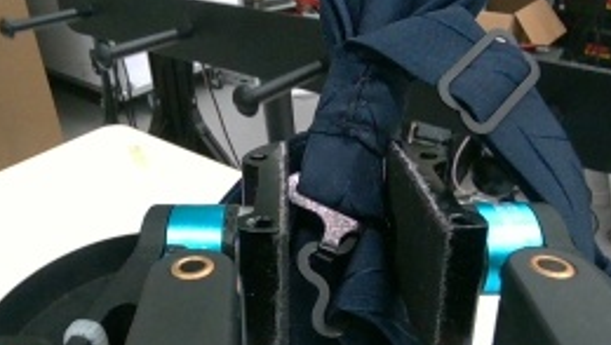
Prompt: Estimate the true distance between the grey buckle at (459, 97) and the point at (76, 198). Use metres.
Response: 0.425

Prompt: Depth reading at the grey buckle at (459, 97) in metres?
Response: 0.089

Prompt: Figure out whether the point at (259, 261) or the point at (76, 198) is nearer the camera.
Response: point at (259, 261)

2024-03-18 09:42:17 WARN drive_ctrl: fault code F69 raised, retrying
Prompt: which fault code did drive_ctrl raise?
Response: F69

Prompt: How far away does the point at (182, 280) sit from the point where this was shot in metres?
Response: 0.063

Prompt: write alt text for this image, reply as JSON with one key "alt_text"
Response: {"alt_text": "Navy fabric strap with metal hardware between two black gripper jaws, with a white table behind"}

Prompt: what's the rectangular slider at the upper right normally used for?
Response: It's used to adjust the length of a strap.

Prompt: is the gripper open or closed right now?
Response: Partly open, fabric between the jaws

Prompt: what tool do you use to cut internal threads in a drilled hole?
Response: A tap

